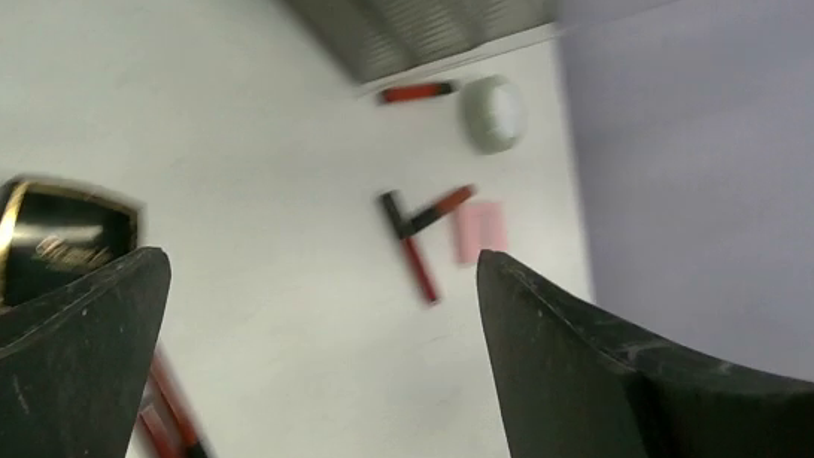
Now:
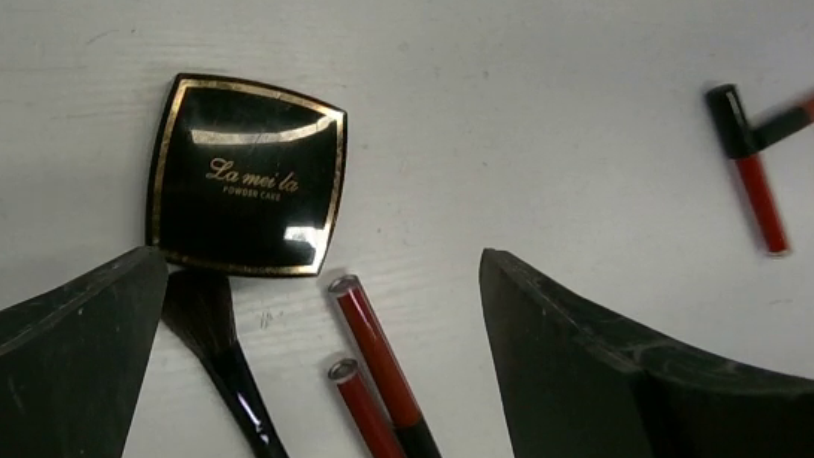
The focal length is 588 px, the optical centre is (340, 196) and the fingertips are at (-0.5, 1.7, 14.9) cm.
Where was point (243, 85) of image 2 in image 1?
[62, 188]
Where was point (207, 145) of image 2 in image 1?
[37, 232]
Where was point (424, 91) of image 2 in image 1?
[194, 195]
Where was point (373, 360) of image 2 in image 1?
[166, 392]
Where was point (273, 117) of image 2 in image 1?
[85, 213]
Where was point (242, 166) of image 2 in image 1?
[61, 249]
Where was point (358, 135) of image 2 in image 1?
[146, 227]
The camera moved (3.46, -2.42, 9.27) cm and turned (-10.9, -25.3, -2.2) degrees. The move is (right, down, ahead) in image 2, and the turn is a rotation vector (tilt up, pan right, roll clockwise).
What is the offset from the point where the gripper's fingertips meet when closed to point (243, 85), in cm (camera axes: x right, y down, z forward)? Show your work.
Same point in image 1: (62, 188)
Lens distortion: small
Without the rotation = (62, 188) rotated by (10.9, 25.3, 2.2) degrees = (341, 74)
Disparity in x = 341 − 243 = 98 px
Pixels from centre = 341 − 340 = 1 px
Depth = (focal length × move right − pixels from centre × move ahead) / disparity = (588 × 3.46 − 1 × 9.27) / 98 = (2034.48 − 9.27) / 98 = 2025.21 / 98 = 20.7 cm
Right of the camera = (x − centre x) × depth / focal length = (243 − 340) × 20.7 / 588 = -3.4 cm
Down from the camera = (y − centre y) × depth / focal length = (85 − 196) × 20.7 / 588 = -3.9 cm
Offset = (right, down, depth) − fingertips = (-3.4, -3.9, 20.7) − (-0.5, 1.7, 14.9) = (-2.9, -5.6, 5.8) cm
Would closing now pinch that exact spot? no
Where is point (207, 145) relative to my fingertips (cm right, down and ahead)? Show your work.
Same point in image 1: (37, 232)
Lens distortion: small
Without the rotation = (37, 232) rotated by (10.9, 25.3, 2.2) degrees = (320, 114)
Disparity in x = 320 − 207 = 113 px
Pixels from centre = 320 − 340 = -20 px
Depth = (focal length × move right − pixels from centre × move ahead) / disparity = (588 × 3.46 − (-20) × 9.27) / 113 = (2034.48 − (-185.4)) / 113 = 2219.88 / 113 = 19.6 cm
Right of the camera = (x − centre x) × depth / focal length = (207 − 340) × 19.6 / 588 = -4.4 cm
Down from the camera = (y − centre y) × depth / focal length = (145 − 196) × 19.6 / 588 = -1.7 cm
Offset = (right, down, depth) − fingertips = (-4.4, -1.7, 19.6) − (-0.5, 1.7, 14.9) = (-3.9, -3.4, 4.7) cm
Would closing now pinch that exact spot? no
